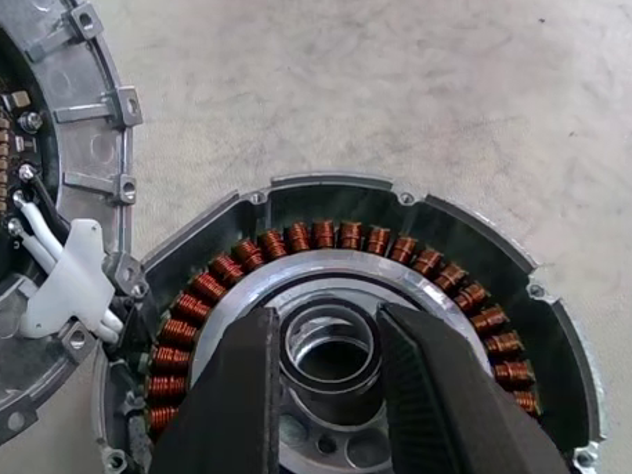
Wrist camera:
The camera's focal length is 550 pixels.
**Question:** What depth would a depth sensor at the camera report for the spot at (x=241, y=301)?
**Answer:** About 4.4 in

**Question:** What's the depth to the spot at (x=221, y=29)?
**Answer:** About 7.8 in

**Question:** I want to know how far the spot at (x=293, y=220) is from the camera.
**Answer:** About 5.1 in

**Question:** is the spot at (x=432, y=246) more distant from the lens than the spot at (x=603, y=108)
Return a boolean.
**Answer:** False

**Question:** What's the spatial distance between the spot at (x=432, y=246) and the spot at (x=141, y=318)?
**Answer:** About 2.6 in

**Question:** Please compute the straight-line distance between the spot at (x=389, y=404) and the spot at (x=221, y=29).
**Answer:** About 6.1 in

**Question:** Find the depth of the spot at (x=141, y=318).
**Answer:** About 4.2 in

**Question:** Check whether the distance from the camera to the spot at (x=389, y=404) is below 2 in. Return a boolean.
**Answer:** False

